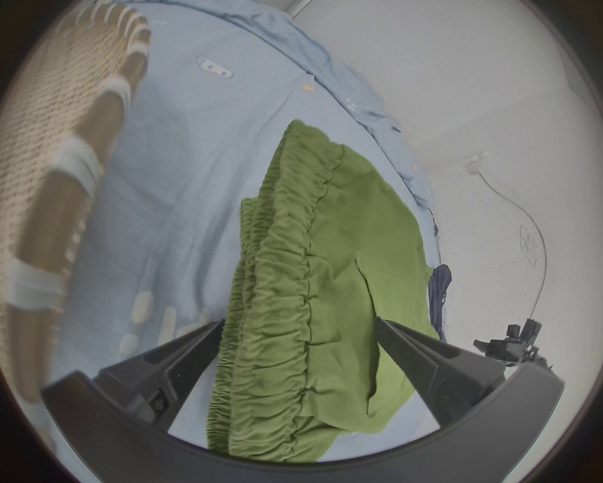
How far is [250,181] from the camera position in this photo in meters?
0.115

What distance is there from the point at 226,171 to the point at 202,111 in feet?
0.214

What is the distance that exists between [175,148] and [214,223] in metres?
0.060

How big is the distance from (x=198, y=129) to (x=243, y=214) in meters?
0.080

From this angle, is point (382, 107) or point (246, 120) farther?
point (382, 107)

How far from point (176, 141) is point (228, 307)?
11.4 centimetres

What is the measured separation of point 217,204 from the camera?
95mm

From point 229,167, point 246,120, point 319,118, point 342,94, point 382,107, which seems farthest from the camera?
point 382,107

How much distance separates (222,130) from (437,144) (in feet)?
5.908

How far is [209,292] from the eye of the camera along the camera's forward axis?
0.080 metres

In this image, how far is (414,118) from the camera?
1033mm

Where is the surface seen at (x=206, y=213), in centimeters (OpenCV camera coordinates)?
(-5.8, -1.7, 8.9)

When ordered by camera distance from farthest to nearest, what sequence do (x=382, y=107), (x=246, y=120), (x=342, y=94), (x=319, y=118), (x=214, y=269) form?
(x=382, y=107) → (x=342, y=94) → (x=319, y=118) → (x=246, y=120) → (x=214, y=269)

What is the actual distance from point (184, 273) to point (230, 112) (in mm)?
142

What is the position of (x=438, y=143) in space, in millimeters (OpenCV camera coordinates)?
(1248, -896, 1067)

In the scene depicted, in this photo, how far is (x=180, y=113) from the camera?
0.284ft

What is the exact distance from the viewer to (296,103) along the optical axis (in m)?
0.194

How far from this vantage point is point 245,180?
11.3 centimetres

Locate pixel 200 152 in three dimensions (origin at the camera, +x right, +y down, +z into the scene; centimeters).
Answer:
(-7.0, -6.2, 9.4)

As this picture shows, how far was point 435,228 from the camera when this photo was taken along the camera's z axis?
2.700 feet

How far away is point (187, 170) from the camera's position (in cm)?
8.5

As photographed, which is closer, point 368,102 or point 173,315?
point 173,315

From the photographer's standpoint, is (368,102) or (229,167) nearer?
(229,167)
